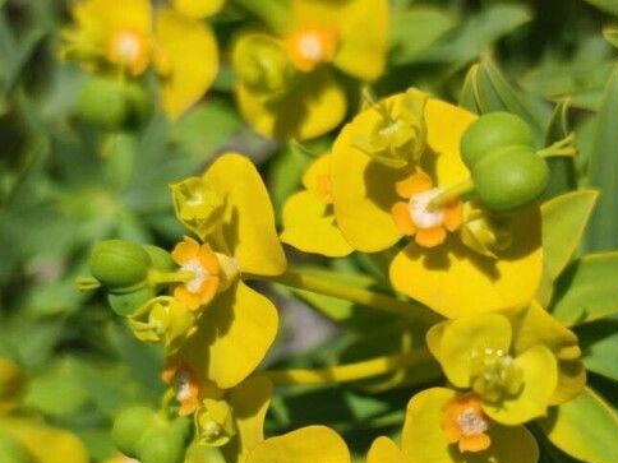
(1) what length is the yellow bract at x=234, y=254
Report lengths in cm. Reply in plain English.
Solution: Taking its longest dimension, the yellow bract at x=234, y=254 measures about 1.4 centimetres.
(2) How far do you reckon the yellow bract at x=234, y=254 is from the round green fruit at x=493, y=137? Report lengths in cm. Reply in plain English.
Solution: The yellow bract at x=234, y=254 and the round green fruit at x=493, y=137 sit about 1.8 centimetres from each other.
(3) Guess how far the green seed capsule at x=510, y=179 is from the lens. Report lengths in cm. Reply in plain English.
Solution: The z-distance from the camera to the green seed capsule at x=510, y=179 is 9.7 centimetres.
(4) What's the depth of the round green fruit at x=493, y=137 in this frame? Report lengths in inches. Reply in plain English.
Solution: The z-distance from the camera to the round green fruit at x=493, y=137 is 3.9 inches.
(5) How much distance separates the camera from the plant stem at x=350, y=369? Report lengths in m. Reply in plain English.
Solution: The distance between the lens and the plant stem at x=350, y=369 is 0.113 metres.
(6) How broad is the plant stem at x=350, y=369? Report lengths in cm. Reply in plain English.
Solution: The real-world width of the plant stem at x=350, y=369 is close to 0.1 centimetres.
